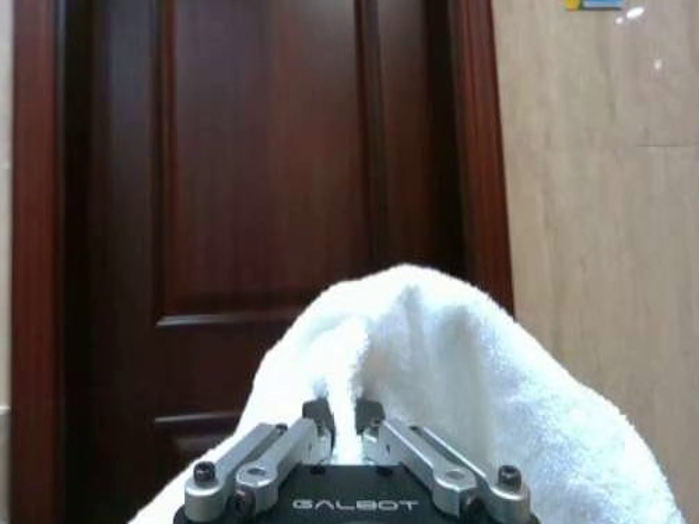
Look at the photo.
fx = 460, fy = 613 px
Q1. Please tell me the depth of point (359, 485) as seen from the camera. Tell me briefly.
A1. Estimated at 13.8 cm.

Q2. I want to know how far point (66, 88) is from the camera. Answer in a sentence.
A2. The depth is 72.7 cm.

Q3. In three-dimensional space, how far apart are point (236, 201) and point (359, 485)? Tell me briefly.
A3. Looks like 76.6 cm.

